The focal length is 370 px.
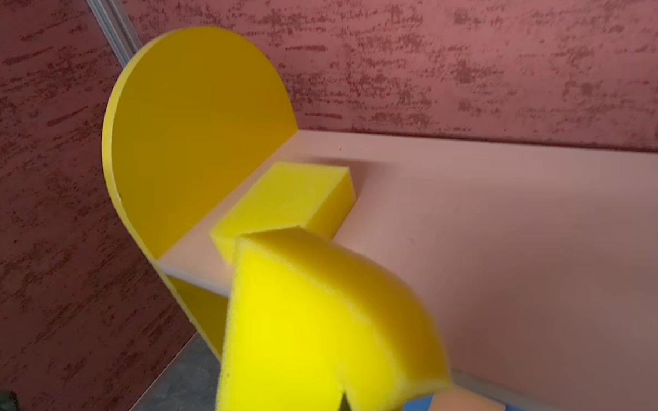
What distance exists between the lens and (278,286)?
0.105 meters

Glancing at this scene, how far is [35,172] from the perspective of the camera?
588mm

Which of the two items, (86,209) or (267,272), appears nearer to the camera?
(267,272)

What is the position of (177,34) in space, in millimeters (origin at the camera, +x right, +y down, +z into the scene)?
(-114, -122, 294)

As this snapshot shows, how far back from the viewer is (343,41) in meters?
0.437

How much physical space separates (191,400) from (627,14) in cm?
78.1

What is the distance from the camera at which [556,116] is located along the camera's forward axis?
0.358m

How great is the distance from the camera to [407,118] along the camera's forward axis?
0.453m

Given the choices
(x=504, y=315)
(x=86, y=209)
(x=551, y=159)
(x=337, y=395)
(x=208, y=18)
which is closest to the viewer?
(x=337, y=395)

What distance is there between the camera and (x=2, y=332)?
0.582 metres

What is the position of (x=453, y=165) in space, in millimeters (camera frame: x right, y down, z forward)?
(104, -31, 303)

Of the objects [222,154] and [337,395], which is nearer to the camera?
[337,395]

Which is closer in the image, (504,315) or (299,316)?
(299,316)

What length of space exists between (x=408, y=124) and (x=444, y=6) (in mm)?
135

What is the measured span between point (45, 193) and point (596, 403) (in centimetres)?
70.9

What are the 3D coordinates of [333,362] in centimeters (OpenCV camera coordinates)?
(0.1, 3.6, 9.2)

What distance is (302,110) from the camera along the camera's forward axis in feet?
1.775

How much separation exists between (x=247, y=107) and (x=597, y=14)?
315mm

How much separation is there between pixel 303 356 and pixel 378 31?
379 mm

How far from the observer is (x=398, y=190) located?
0.296 metres

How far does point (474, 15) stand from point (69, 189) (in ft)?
2.074

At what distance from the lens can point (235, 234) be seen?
9.98 inches

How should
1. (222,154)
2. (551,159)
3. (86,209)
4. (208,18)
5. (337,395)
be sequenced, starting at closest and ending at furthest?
1. (337,395)
2. (551,159)
3. (222,154)
4. (208,18)
5. (86,209)
